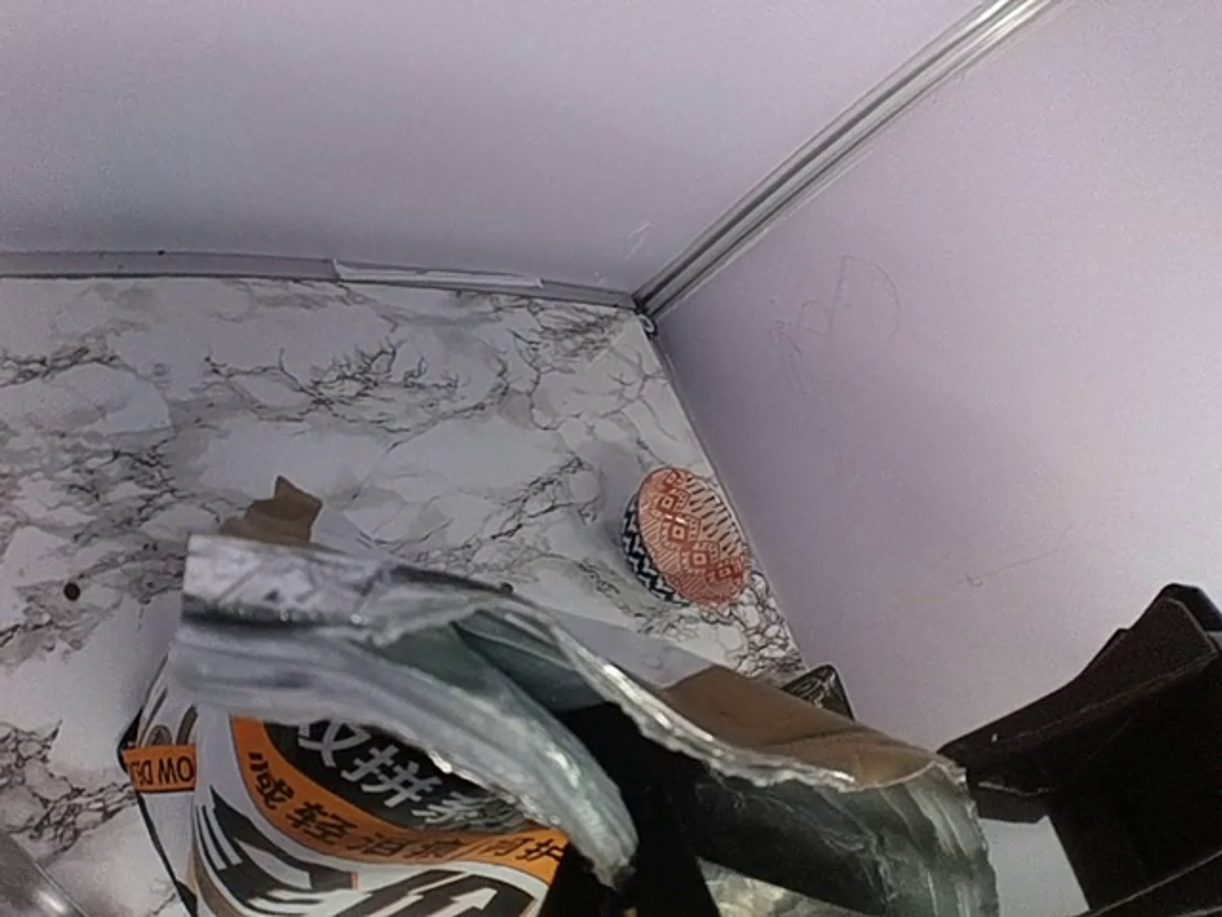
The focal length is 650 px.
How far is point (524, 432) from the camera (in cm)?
51.5
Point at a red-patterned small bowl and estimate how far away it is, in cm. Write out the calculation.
Pixel: (684, 545)
Edges: (647, 477), (716, 604)
Size in pixels = √((716 − 647)² + (604 − 477)²) = 145 px
True size ≈ 11.6 cm
Depth = focal length × true size ÷ size in pixels = 650 × 11.6 ÷ 145 = 52.0 cm
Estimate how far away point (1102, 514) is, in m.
0.472
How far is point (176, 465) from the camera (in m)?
0.314
